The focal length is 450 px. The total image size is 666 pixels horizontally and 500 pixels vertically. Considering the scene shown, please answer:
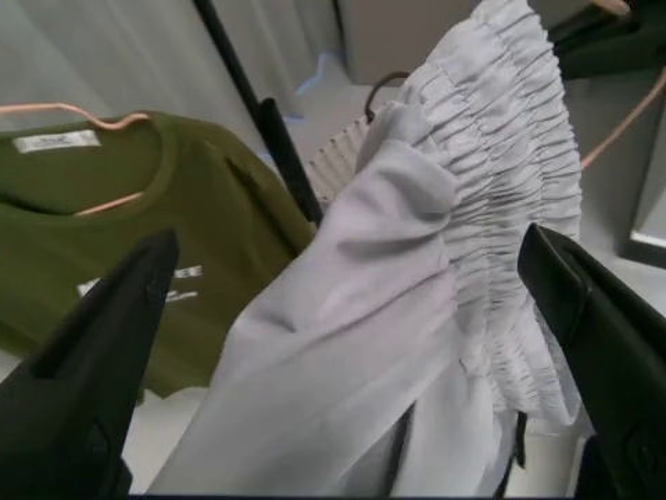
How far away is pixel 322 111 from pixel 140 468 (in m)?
1.424

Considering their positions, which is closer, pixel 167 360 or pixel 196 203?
pixel 196 203

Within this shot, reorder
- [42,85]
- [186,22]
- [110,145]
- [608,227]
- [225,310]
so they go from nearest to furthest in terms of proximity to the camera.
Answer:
[110,145] < [225,310] < [42,85] < [186,22] < [608,227]

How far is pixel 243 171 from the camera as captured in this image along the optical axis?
427mm

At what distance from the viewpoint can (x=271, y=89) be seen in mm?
1657

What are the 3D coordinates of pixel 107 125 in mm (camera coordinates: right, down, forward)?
(-188, -104, 367)

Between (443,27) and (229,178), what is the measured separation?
1421mm

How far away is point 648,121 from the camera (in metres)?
1.428

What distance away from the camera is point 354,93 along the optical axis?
1870 mm

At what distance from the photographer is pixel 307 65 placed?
1873mm

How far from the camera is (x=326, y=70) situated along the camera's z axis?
6.583ft

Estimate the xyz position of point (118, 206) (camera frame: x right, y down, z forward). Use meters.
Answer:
(-0.212, -0.043, 0.437)

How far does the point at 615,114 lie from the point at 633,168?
0.200 meters

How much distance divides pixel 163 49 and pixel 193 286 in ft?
2.479

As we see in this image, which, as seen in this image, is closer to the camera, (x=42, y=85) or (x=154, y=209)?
(x=154, y=209)

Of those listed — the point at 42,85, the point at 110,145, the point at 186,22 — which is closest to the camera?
the point at 110,145

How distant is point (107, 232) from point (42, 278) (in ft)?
0.376

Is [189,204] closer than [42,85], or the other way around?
[189,204]

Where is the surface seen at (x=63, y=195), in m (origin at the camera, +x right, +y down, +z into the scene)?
(-0.258, -0.052, 0.419)

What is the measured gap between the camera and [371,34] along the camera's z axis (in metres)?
1.736

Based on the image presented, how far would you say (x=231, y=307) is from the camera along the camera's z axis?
62.7 centimetres

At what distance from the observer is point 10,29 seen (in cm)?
77.6

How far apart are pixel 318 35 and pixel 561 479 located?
1.732 meters
